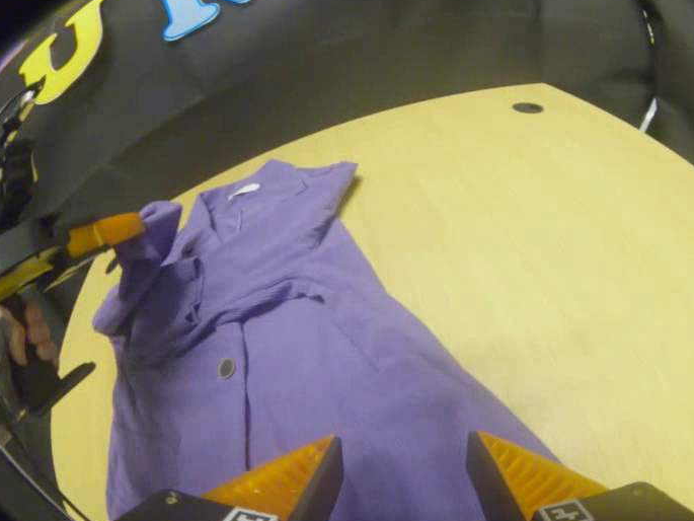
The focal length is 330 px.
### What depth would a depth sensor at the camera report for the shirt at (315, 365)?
About 9.9 inches

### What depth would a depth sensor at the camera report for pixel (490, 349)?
About 8.5 inches

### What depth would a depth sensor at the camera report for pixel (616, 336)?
About 7.1 inches

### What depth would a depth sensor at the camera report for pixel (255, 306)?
About 12.0 inches

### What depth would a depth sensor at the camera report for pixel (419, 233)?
About 12.8 inches

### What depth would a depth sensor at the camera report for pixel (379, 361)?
About 8.9 inches

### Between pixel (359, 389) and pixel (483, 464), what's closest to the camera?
Pixel (483, 464)

